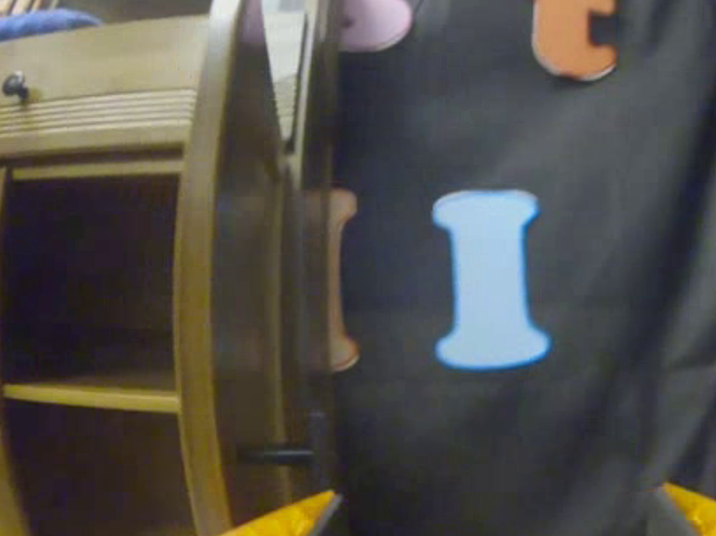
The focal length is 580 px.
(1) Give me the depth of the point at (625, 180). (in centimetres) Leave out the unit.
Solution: 88.7
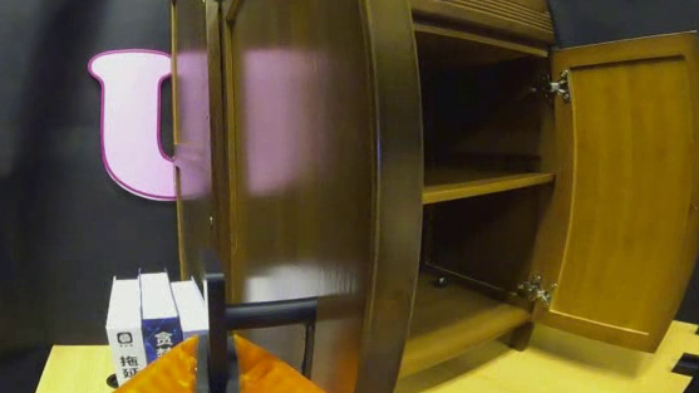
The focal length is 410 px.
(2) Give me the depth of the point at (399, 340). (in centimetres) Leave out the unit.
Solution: 13.4
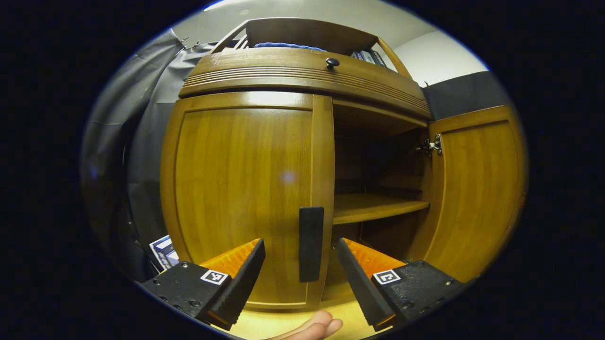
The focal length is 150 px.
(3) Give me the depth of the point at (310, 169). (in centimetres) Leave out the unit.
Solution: 19.9
